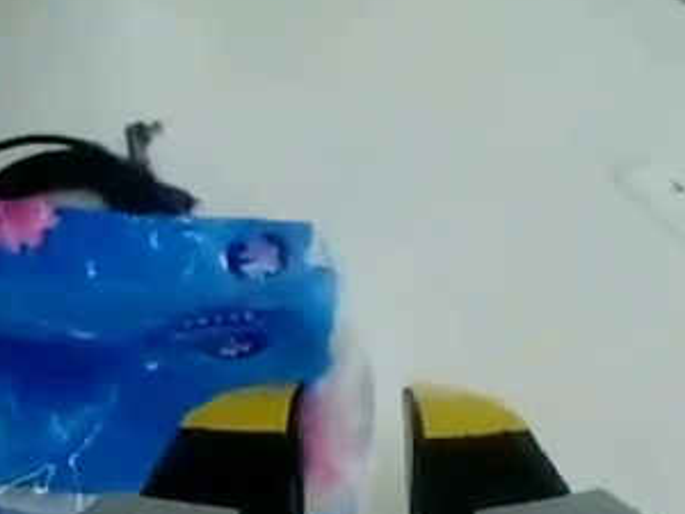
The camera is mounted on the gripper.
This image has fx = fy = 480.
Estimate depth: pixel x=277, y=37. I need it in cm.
~30 centimetres
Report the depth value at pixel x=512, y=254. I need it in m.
~0.19 metres
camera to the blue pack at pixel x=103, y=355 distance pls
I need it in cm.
~11 centimetres
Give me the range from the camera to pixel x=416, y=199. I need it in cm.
~21 centimetres
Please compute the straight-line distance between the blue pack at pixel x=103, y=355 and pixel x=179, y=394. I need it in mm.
~21 millimetres
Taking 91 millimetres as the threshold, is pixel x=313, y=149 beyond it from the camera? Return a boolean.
true
